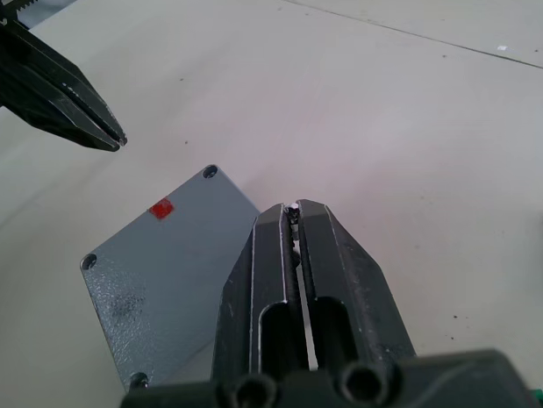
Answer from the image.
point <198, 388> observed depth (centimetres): 5.3
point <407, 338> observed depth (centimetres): 6.1
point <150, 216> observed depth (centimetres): 14.5
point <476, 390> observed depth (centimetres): 4.5
